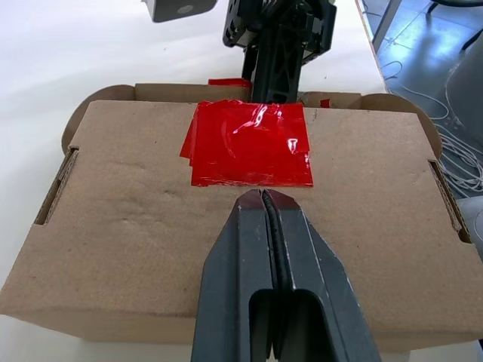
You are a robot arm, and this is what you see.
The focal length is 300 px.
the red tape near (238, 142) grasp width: 2.0in
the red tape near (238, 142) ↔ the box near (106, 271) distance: 2.6in
